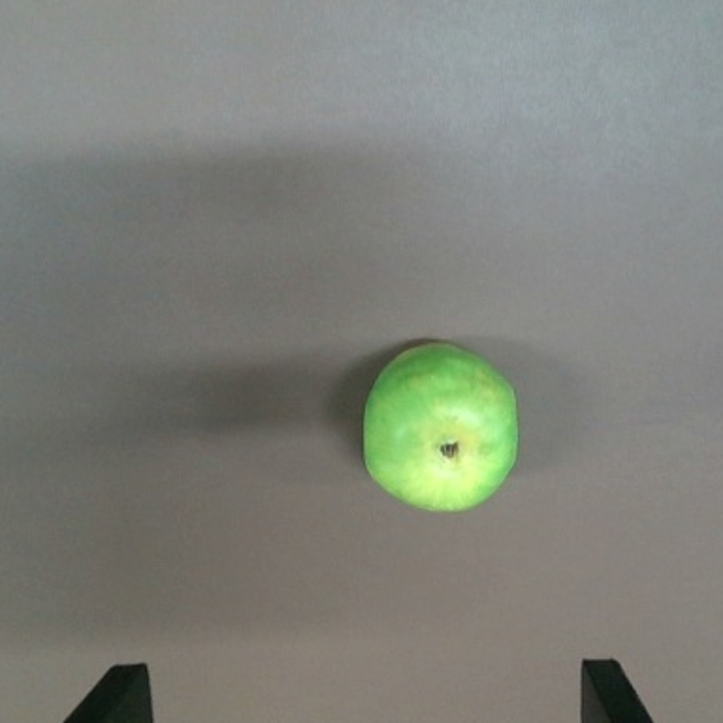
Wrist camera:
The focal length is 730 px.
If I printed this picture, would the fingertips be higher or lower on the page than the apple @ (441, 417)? Lower
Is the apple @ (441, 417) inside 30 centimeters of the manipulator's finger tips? Yes
